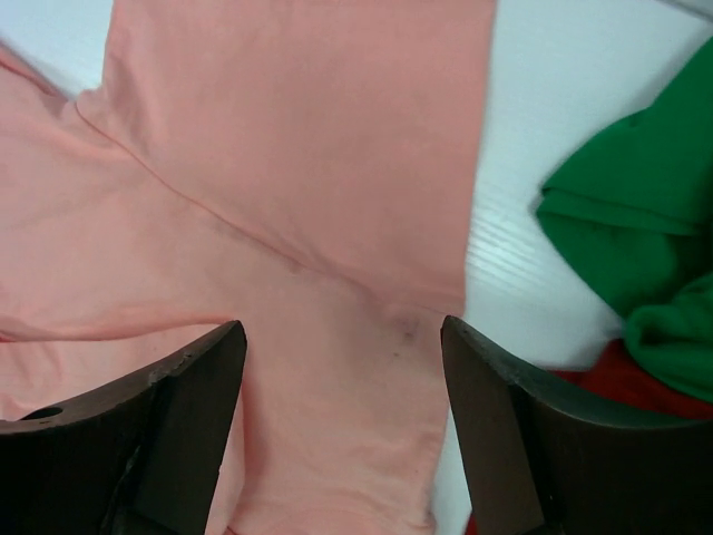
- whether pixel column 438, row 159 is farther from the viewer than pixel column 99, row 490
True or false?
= true
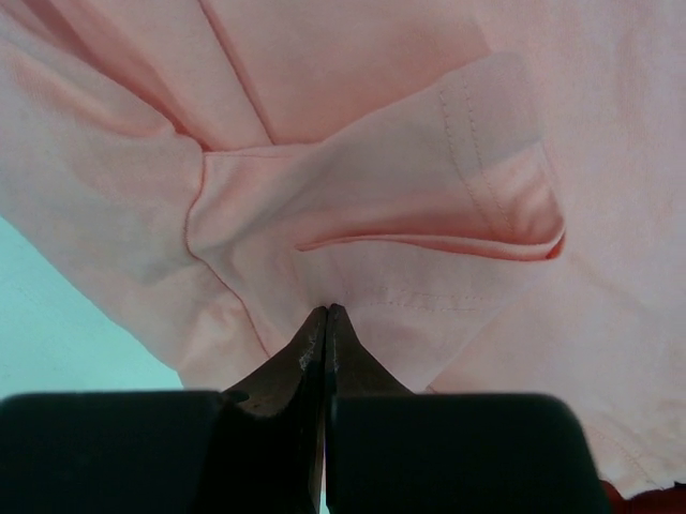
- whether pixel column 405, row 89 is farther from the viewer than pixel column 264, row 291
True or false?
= false
